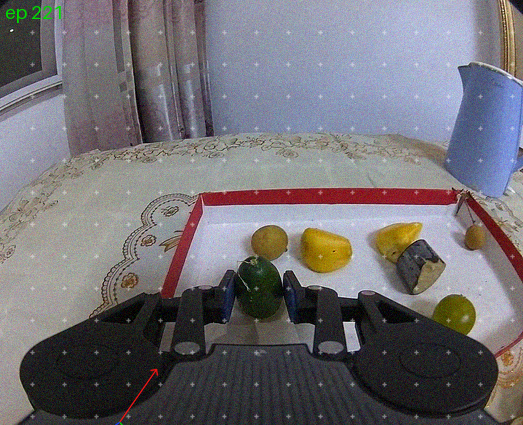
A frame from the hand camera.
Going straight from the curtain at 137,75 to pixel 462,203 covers 88 cm.
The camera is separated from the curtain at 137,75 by 62 cm.
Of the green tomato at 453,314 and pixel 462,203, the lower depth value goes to the green tomato at 453,314.
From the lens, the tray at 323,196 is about 24 cm away.
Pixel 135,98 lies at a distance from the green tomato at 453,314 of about 87 cm.
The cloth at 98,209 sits 28 cm from the camera.
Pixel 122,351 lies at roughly 5 cm from the camera.
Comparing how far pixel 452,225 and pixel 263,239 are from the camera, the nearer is pixel 263,239.
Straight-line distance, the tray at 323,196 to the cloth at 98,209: 28 cm.
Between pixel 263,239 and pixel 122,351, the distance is 14 cm.
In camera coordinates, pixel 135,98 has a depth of 64 cm.
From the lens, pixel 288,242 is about 20 cm away.
